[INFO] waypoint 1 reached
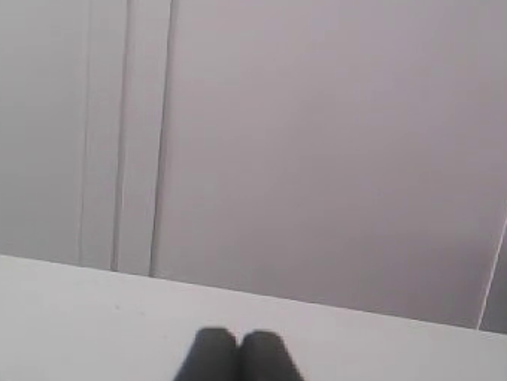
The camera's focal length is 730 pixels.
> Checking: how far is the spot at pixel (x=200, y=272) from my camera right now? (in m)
1.021 m
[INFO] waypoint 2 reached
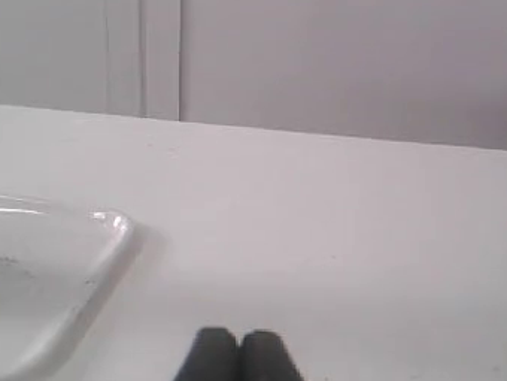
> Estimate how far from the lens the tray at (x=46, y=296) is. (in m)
0.466 m
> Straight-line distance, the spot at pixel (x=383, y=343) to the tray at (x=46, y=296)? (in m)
0.213 m
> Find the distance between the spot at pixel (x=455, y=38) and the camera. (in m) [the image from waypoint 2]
0.905 m
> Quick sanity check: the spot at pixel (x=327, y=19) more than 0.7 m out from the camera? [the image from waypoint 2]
Yes
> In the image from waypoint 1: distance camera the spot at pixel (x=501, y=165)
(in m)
0.905 m
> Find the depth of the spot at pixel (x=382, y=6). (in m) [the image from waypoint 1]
0.871 m
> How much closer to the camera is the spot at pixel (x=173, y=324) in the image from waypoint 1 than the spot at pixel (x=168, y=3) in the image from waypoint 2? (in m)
0.275 m
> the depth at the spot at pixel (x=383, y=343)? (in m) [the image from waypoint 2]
0.448 m
